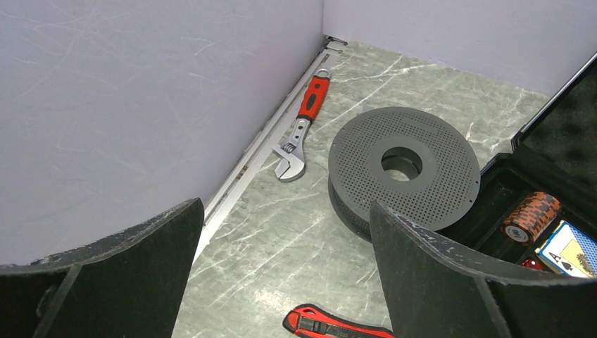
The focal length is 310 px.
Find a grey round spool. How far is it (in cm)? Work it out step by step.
Pixel: (403, 137)
Opposite edges: (328, 181), (477, 159)
Span in pixels = sqrt((477 - 328)**2 + (181 - 159)**2) = 151 px
Actual span ~ 20.2 cm
Distance = focal length * actual span / span in pixels = 310 * 20.2 / 151 = 41.5 cm
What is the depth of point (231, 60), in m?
0.430
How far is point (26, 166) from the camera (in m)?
0.251
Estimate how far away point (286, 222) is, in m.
0.451
